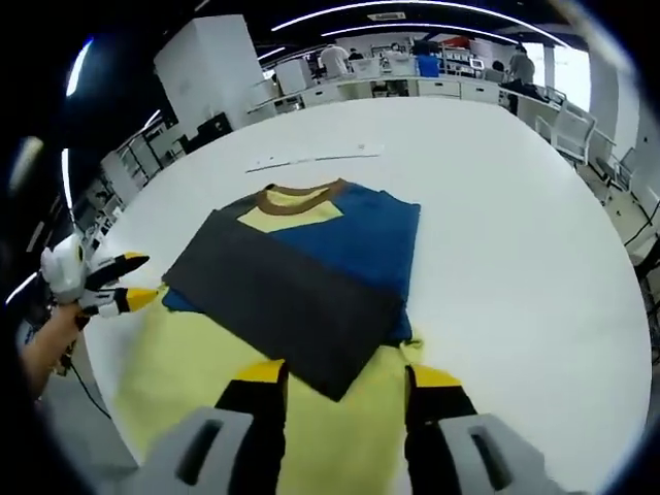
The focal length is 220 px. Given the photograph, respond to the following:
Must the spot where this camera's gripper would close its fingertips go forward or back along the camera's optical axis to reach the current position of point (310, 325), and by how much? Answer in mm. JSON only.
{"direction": "forward", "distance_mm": 34}

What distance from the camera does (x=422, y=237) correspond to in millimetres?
198

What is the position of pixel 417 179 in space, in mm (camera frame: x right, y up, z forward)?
(99, 112, 260)

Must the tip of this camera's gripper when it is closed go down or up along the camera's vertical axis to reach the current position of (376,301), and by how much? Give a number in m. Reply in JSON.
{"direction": "up", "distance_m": 0.027}

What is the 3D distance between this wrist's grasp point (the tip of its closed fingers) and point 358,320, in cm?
3.1

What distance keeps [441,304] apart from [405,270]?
0.041 meters

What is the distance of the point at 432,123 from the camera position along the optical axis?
1.314 feet

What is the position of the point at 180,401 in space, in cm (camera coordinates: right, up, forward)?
(-15.9, -13.5, 13.7)

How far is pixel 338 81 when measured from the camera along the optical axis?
160.5 cm

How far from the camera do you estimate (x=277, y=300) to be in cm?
18.3

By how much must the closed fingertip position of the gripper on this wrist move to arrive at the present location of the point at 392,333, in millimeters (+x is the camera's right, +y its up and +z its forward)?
(23, 7, 15)

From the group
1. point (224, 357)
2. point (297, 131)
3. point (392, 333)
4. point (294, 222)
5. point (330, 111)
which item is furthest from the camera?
point (330, 111)

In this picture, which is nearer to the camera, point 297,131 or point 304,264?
point 304,264

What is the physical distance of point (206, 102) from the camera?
66.82 inches

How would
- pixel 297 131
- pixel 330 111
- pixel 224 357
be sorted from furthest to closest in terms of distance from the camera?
pixel 330 111
pixel 297 131
pixel 224 357

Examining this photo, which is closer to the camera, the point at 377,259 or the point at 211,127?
the point at 377,259

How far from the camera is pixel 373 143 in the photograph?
1.178ft

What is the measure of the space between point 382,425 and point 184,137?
11.999ft

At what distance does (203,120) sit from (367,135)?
283.9 cm

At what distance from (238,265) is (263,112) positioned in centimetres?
298.2

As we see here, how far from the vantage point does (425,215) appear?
8.51 inches

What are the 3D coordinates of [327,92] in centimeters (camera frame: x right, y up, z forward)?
(-14.9, 170.5, 164.1)

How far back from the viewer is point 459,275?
0.165 meters

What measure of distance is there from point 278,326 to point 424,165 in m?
0.285

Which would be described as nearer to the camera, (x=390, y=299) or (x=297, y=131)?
(x=390, y=299)

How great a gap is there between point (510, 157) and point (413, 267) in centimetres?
32.3

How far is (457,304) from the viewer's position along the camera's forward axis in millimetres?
151
